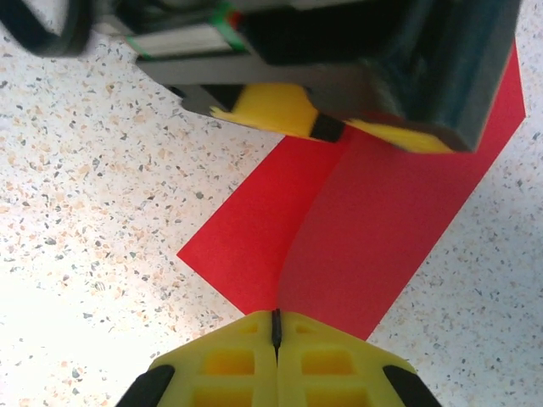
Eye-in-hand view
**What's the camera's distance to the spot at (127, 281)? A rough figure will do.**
15 centimeters.

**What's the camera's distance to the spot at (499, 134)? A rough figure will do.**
19 centimeters.

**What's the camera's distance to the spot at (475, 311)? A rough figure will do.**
18 centimeters.

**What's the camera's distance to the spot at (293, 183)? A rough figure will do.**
17 centimeters.

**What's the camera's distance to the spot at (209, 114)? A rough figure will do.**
12 centimeters.

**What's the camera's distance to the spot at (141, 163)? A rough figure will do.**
16 centimeters.

